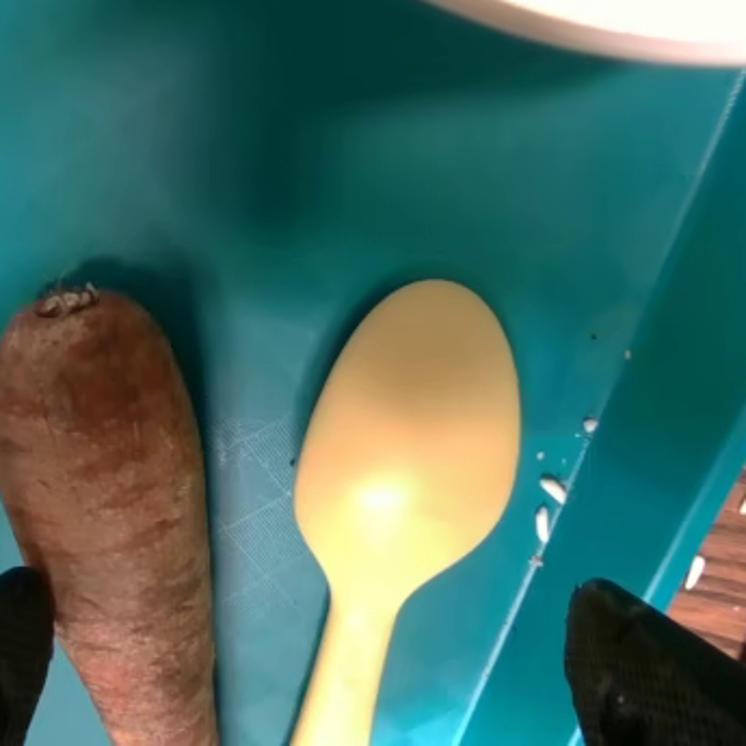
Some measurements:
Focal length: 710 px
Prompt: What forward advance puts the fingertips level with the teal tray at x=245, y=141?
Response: 2.7 cm.

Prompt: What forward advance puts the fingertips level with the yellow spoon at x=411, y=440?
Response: 1.8 cm.

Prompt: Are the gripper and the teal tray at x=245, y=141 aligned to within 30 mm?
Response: No.

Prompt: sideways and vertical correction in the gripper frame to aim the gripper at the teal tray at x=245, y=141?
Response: 0.8 cm to the left and 5.7 cm up.

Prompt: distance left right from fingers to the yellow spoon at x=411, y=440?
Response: 1.6 cm to the right.

